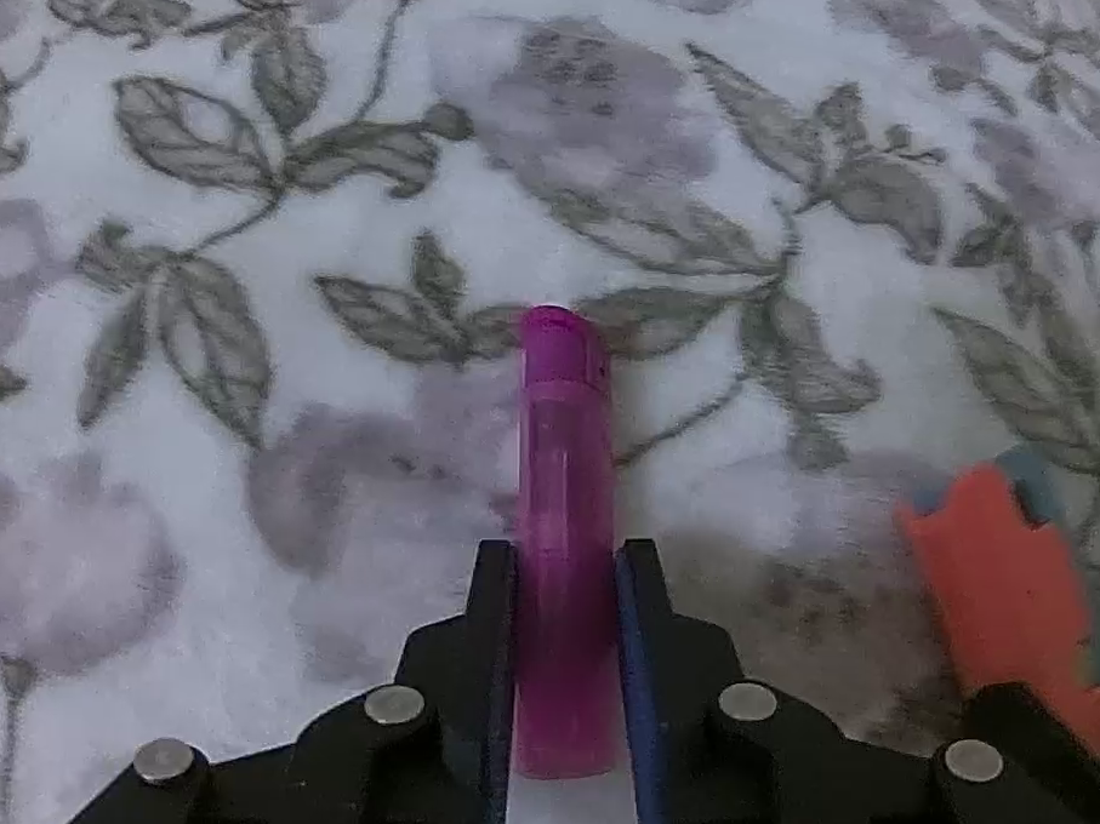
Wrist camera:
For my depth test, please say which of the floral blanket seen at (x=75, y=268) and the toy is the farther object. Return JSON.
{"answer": "floral blanket"}

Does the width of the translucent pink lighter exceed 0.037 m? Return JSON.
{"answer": false}

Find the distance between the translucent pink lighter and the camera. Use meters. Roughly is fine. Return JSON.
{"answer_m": 0.13}

